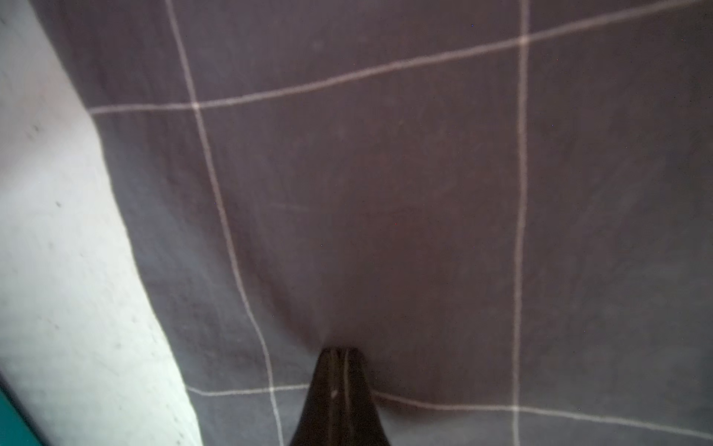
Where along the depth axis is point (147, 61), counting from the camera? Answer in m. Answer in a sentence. The estimated depth of point (147, 61) from the camera is 0.081 metres.
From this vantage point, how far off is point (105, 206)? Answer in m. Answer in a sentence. In this image, the depth of point (105, 206) is roughly 0.106 metres.
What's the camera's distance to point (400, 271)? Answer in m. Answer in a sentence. The estimated depth of point (400, 271) from the camera is 0.093 metres.
